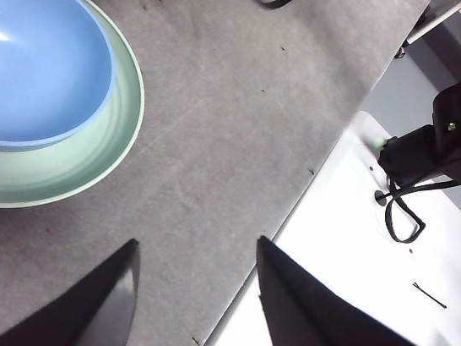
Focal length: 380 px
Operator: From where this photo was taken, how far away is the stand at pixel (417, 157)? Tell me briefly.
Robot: 17.7 inches from the camera.
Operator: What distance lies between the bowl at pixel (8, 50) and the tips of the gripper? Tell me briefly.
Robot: Looks like 9.3 inches.
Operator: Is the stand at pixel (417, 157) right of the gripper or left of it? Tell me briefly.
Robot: Should be right.
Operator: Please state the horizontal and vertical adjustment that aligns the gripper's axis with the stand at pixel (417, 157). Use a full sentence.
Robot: Move the gripper 9.9 inches to the right and 3.4 inches down.
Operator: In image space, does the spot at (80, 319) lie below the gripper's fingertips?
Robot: Yes.
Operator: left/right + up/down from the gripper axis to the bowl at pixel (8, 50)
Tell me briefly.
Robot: Go 5.5 inches to the left and 1.8 inches up.
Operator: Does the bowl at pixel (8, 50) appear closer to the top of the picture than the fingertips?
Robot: Yes.
